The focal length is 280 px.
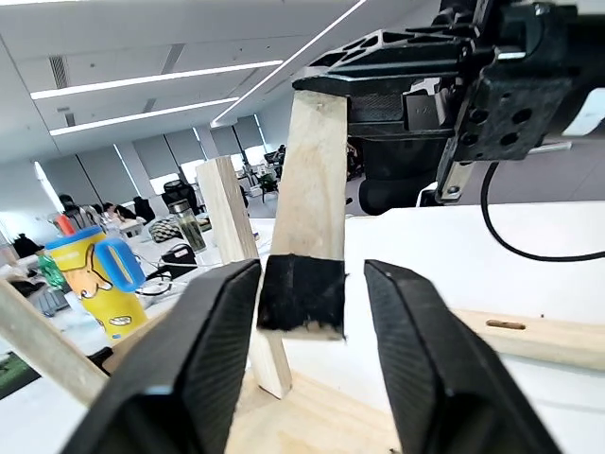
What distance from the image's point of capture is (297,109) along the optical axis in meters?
0.138

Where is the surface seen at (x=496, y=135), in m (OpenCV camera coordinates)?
(0.091, -0.053, 0.138)

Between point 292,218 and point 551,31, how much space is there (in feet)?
0.468

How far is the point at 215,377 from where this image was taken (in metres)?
0.063

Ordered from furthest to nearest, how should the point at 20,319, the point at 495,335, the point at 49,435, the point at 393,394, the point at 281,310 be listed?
1. the point at 49,435
2. the point at 495,335
3. the point at 20,319
4. the point at 281,310
5. the point at 393,394

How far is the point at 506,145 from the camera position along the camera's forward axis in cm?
14.1

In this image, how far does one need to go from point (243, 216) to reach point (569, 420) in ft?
0.938

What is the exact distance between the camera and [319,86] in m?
0.139

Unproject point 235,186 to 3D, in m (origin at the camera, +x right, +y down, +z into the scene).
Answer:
(-0.062, -0.051, 0.245)

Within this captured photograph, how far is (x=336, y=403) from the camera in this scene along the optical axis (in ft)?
0.770

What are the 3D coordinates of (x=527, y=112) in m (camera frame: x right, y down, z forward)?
(0.100, -0.061, 0.130)

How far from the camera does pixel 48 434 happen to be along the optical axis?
0.340 meters

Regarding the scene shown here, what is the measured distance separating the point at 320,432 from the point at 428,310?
0.196 meters

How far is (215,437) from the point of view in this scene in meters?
0.064

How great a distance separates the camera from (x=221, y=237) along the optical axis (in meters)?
0.252

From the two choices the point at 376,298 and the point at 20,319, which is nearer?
the point at 376,298

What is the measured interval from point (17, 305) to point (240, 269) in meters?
0.154

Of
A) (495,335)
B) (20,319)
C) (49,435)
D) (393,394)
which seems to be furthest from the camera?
(49,435)

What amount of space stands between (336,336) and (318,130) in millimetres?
91

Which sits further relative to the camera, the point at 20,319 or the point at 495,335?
the point at 495,335

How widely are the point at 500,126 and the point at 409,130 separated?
0.042m

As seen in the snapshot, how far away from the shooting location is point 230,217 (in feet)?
0.786

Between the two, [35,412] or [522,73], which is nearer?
[522,73]
